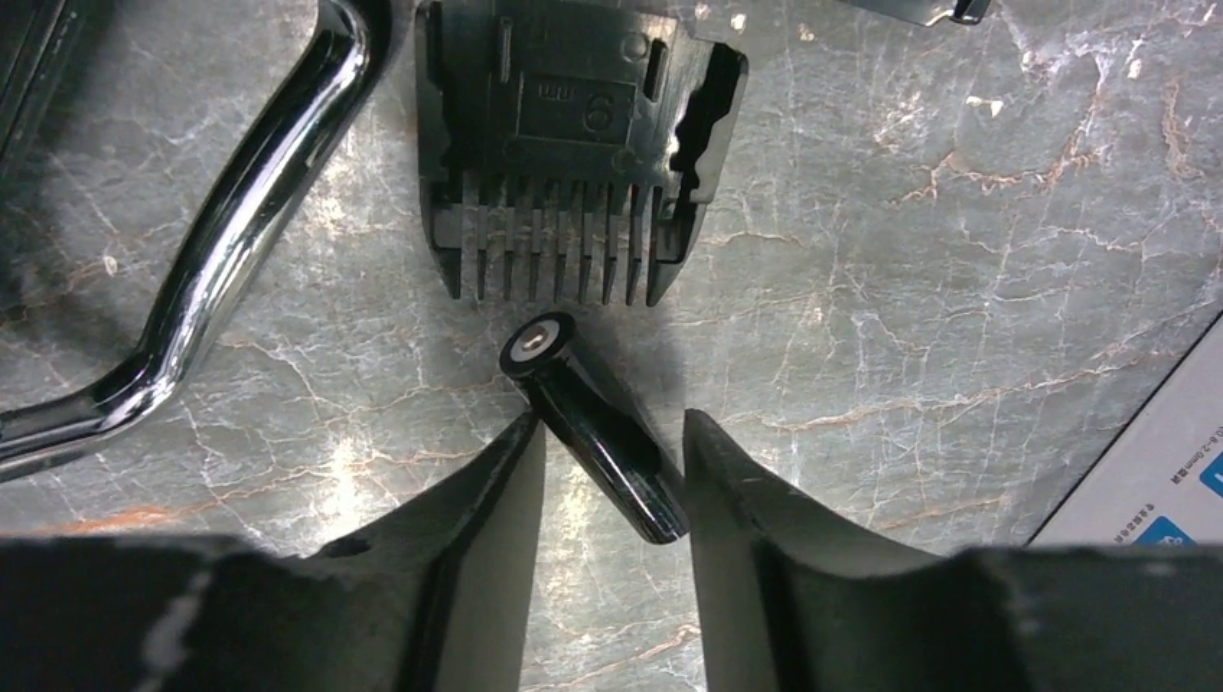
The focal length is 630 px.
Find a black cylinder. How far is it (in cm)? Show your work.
Location: (554, 366)
Edges: (573, 454), (634, 405)
Size in pixels = sqrt((634 - 573)**2 + (454 - 405)**2) = 78 px
Physical size ~ 1.7 cm
Depth = focal length * physical size / size in pixels = 630 * 1.7 / 78 = 13.7 cm
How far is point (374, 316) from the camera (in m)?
0.128
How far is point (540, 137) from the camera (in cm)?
10.5
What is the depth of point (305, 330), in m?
0.127
